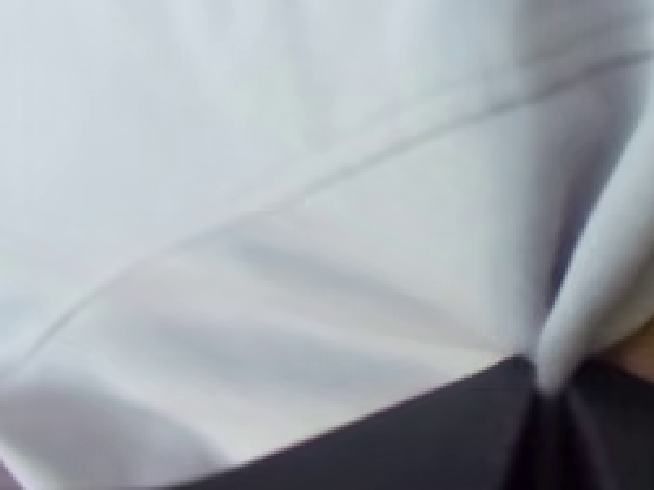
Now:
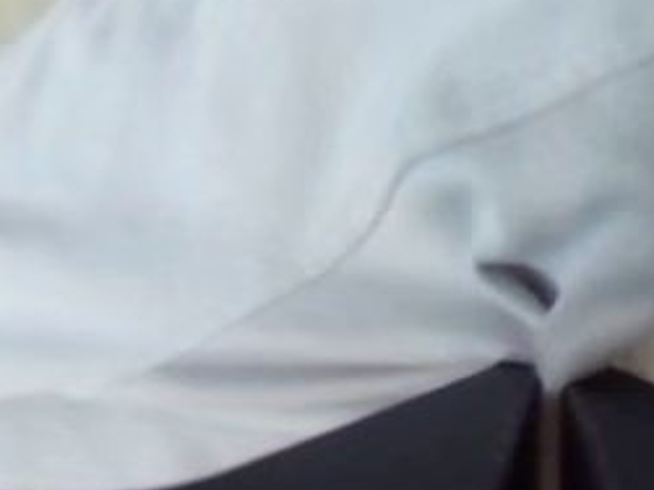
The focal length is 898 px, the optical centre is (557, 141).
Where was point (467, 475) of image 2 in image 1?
on the gripper
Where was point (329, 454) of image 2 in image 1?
on the gripper
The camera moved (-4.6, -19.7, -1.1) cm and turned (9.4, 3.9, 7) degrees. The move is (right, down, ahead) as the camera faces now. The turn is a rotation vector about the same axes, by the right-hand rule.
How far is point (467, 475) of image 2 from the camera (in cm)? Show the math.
In image 1: it moves with the camera, so can't triangulate
Estimated depth ~ 6.3 cm
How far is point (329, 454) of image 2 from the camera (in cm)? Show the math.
In image 1: it moves with the camera, so can't triangulate
Estimated depth ~ 6.6 cm
